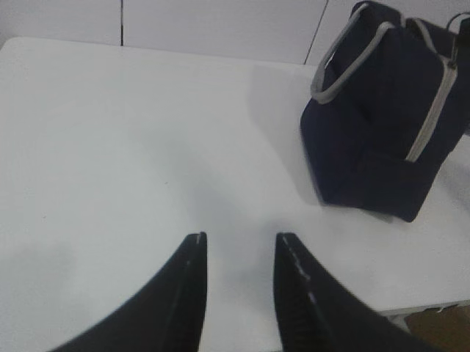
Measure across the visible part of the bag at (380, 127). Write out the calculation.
True span ≈ 24.6 cm
Opposite edges: (350, 206), (422, 20)
Apparent span = √((422 - 350)² + (206 - 20)²) = 199 px
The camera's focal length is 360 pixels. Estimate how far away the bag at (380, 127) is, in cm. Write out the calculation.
Distance from the camera = focal length · true span / apparent span = 360 · 24.6 / 199 = 44.5 cm
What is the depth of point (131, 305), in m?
0.076
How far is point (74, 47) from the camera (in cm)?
70.5
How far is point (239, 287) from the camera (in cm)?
40.8
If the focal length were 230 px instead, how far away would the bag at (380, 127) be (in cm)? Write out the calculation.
Distance from the camera = focal length · true span / apparent span = 230 · 24.6 / 199 = 28.4 cm
